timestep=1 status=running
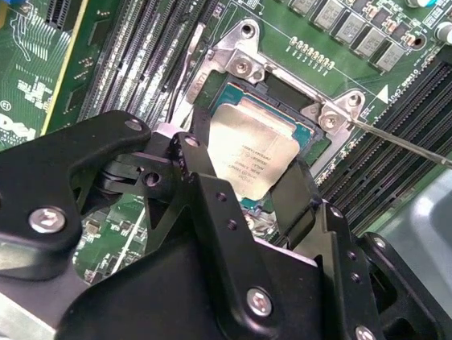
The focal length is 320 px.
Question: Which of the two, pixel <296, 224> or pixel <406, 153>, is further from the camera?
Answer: pixel <406, 153>

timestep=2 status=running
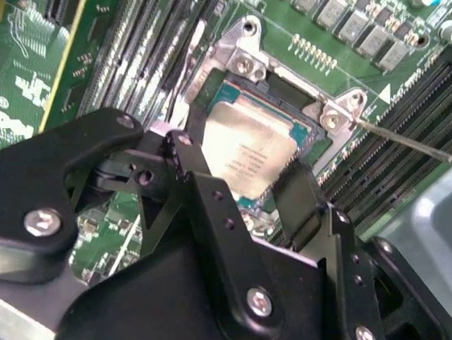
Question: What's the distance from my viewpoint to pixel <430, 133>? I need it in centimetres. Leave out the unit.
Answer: 14.6

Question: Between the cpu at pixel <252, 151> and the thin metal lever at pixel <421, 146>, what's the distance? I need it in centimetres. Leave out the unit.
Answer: 8.0

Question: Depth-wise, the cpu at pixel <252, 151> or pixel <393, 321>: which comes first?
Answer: pixel <393, 321>

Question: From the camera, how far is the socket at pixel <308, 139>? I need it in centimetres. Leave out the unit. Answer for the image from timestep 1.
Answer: 14.7

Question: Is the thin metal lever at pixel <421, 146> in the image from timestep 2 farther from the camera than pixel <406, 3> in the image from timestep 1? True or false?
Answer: true

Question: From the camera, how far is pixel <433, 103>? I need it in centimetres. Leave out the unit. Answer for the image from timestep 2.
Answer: 13.9

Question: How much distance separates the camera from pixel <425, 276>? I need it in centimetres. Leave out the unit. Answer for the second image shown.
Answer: 14.4

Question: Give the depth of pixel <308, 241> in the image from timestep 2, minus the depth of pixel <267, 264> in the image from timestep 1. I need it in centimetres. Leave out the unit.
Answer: 3.3

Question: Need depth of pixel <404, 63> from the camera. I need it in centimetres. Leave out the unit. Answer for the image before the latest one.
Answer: 13.4

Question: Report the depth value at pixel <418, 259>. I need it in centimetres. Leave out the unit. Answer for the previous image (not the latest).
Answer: 15.3

